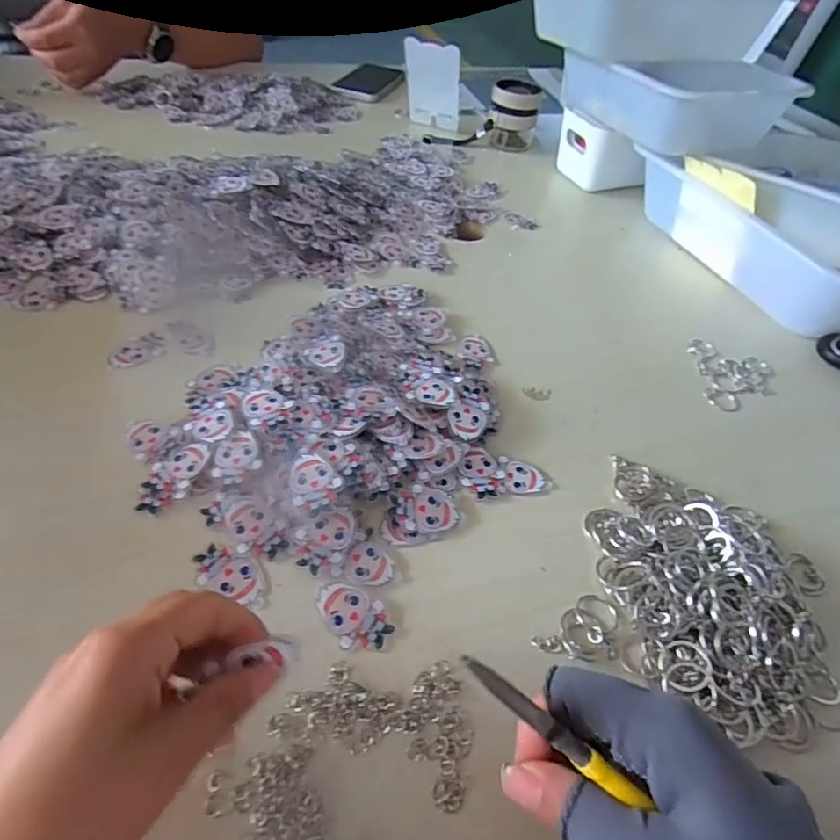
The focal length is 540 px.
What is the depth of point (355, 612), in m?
0.294
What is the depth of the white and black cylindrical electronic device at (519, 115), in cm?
74.7
